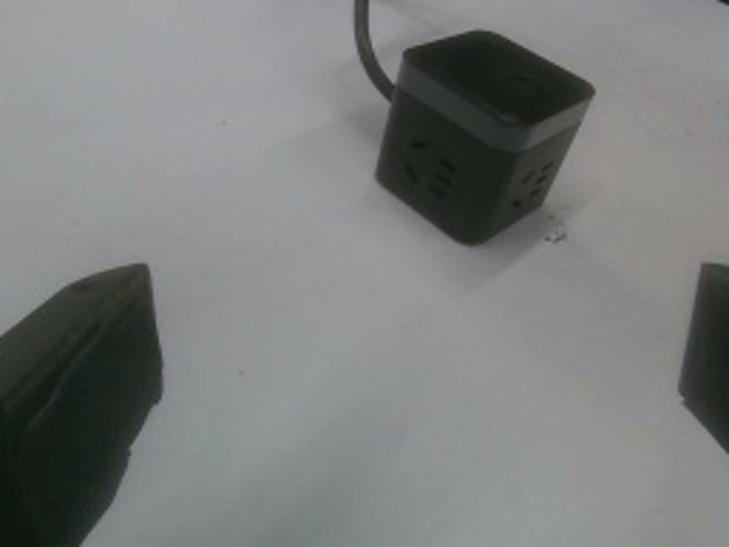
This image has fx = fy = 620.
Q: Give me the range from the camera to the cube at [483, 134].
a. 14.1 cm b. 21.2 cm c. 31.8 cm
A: b.
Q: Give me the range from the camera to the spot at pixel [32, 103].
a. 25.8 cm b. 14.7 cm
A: a.
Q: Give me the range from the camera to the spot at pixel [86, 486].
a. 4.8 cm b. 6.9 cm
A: b.
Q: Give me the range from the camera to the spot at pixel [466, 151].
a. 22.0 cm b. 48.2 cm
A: a.
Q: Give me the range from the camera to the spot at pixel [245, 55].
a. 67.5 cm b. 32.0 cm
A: b.
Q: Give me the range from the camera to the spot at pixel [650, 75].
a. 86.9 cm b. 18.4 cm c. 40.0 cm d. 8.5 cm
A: c.
